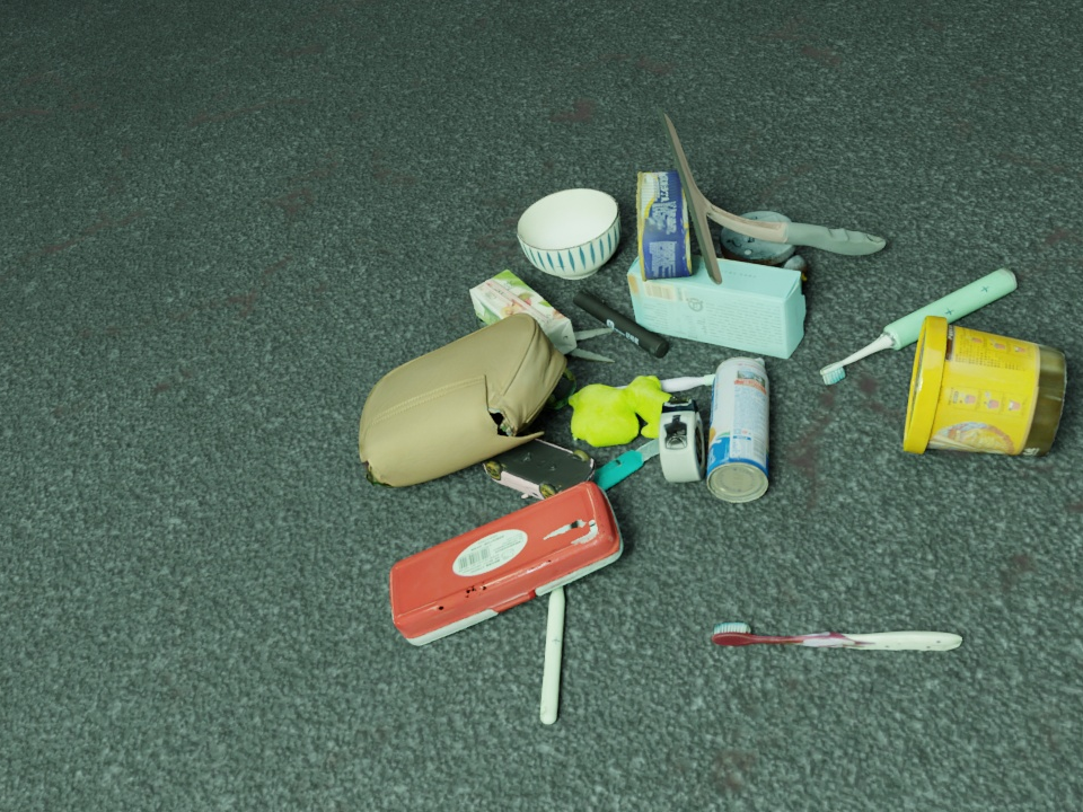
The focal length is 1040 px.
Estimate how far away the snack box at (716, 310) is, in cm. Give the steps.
Endpoints: (628, 285), (806, 315)
Actual size ≈ 18.2 cm
Apparent size = √((806 − 628)² + (315 − 285)²) = 181 px
Distance from the camera = focal length × actual size ÷ apparent size = 1040 × 18.2 ÷ 181 = 104.6 cm
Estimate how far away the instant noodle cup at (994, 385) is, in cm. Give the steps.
Endpoints: (909, 386), (1065, 385)
Actual size ≈ 13.2 cm
Apparent size = √((1065 − 909)² + (386 − 385)²) = 156 px
Distance from the camera = focal length × actual size ÷ apparent size = 1040 × 13.2 ÷ 156 = 88.0 cm
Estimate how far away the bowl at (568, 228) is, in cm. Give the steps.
Endpoints: (516, 233), (620, 233)
Actual size ≈ 11.6 cm
Apparent size = 620 − 516 = 104 px
Distance from the camera = focal length × actual size ÷ apparent size = 1040 × 11.6 ÷ 104 = 116.0 cm
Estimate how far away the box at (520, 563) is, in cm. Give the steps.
Endpoints: (391, 612), (615, 516)
Actual size ≈ 20.4 cm
Apparent size = √((615 − 391)² + (612 − 516)²) = 244 px
Distance from the camera = focal length × actual size ÷ apparent size = 1040 × 20.4 ÷ 244 = 87.0 cm
